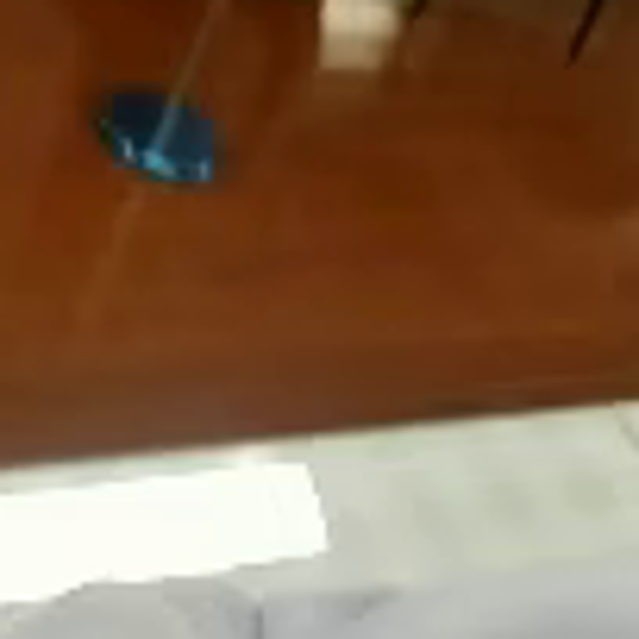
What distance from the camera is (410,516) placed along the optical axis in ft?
3.337

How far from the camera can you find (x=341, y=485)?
3.311 ft

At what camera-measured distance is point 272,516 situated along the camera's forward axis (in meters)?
0.960

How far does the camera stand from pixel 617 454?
3.862 feet

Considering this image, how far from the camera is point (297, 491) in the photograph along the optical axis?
3.241 feet

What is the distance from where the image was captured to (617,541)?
1.097 m

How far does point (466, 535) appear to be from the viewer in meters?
1.029

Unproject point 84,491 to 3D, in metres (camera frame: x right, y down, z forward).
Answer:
(-0.143, 0.105, 0.908)

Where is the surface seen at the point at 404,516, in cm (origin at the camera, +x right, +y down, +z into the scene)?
(5.7, 13.4, 101.5)

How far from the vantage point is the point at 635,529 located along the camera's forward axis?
111.5cm

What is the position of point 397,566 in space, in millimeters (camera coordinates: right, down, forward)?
(51, 161, 976)

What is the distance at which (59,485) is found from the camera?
906mm
